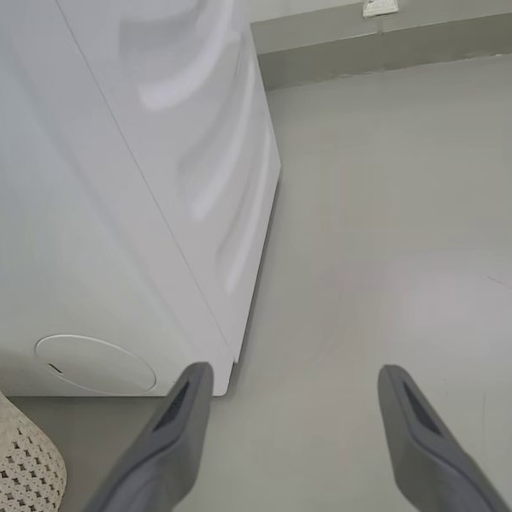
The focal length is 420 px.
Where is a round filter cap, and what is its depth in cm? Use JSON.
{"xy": [95, 362], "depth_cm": 30.8}
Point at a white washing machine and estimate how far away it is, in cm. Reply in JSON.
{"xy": [20, 189], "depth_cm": 18.6}
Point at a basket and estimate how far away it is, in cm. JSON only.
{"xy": [9, 505], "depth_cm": 26.5}
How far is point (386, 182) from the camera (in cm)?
46.2
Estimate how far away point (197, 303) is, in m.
0.286
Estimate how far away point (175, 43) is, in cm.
25.8
